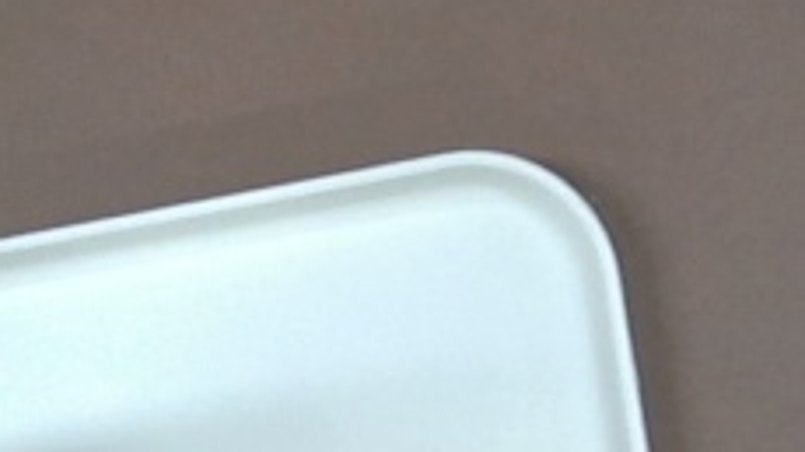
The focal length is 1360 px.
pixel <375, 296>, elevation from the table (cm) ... 0.0
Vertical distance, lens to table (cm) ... 30.5
